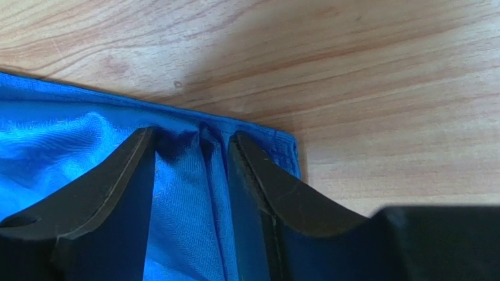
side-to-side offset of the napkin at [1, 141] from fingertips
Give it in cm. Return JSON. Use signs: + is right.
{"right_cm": -8.4}
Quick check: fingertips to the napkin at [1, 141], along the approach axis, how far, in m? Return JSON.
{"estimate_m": 0.021}
